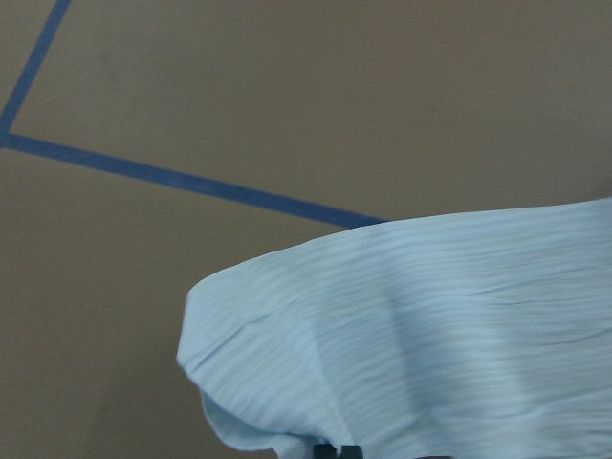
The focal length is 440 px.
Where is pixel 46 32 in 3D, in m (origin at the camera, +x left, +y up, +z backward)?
(0.174, 0.134, -0.295)

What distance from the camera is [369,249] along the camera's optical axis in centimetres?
24.0

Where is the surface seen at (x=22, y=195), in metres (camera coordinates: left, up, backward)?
(0.170, 0.022, -0.266)

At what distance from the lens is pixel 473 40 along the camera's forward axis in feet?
0.925

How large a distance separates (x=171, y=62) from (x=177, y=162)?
0.070 meters

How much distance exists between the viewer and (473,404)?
0.215 metres

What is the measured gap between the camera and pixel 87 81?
28.4cm

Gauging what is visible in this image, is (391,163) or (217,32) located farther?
(217,32)

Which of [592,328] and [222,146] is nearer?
[592,328]

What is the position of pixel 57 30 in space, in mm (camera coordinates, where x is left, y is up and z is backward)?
(166, 135, -296)

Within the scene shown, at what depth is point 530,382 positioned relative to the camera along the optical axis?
220 millimetres

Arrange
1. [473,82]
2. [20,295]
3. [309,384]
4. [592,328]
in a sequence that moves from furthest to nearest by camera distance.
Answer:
[473,82], [20,295], [592,328], [309,384]

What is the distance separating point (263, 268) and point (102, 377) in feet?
0.340

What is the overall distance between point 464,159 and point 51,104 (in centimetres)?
25.8

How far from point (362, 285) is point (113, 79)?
20.4 centimetres

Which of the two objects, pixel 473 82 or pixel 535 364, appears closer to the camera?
pixel 535 364

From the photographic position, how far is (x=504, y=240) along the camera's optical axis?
0.243 m

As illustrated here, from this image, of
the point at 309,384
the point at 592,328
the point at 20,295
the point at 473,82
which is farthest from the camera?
the point at 473,82

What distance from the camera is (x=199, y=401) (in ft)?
0.760

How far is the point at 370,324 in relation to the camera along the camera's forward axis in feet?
0.756

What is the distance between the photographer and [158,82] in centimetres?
28.2

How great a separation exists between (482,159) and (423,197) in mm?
43

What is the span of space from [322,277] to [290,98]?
0.383ft
